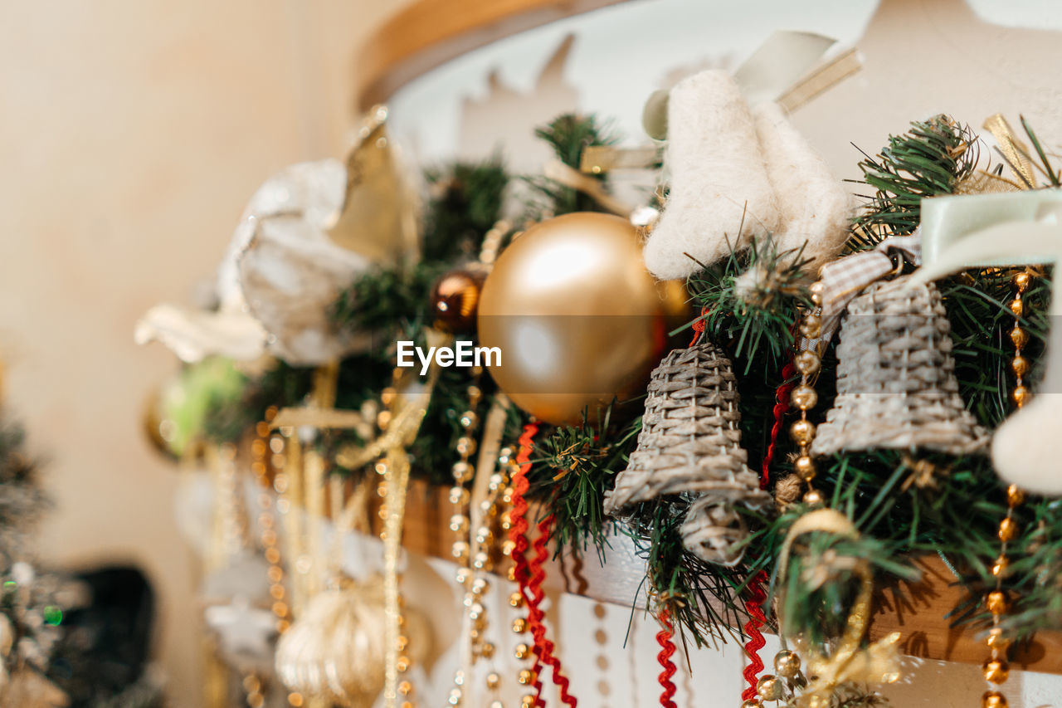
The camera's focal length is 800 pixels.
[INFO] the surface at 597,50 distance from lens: 18.7 in
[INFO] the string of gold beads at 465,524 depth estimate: 15.6 in
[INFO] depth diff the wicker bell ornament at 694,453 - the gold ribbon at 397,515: -5.7 in
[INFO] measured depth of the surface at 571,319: 12.7 in
